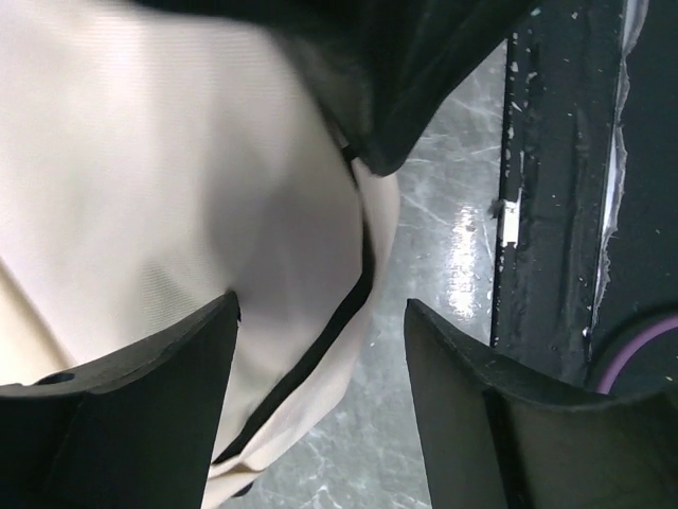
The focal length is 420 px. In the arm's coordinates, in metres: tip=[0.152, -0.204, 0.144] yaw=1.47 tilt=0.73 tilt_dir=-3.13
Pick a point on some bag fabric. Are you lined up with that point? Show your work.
Bag fabric: at (117, 170)
Where the gripper would land if it went straight down: (351, 251)
Offset right in the picture ~ -0.079 m
Offset up in the picture ~ 0.048 m
Picture right, in the arm's axes = (cos(yaw), sin(yaw)) = (cos(1.47), sin(1.47)) = (0.101, 0.995)
Picture up, in the arm's axes = (-sin(yaw), cos(yaw)) = (-0.995, 0.101)
Move = offset right * picture right + offset up * picture up = -0.079 * (0.101, 0.995) + 0.048 * (-0.995, 0.101) = (-0.056, -0.074) m
Goal = tip + move = (0.152, -0.204) + (-0.056, -0.074) = (0.096, -0.278) m
Length of the move = sqrt((-0.056)**2 + (-0.074)**2) = 0.093 m
Lined up (within 0.02 m)? 0.093 >= 0.02, so no
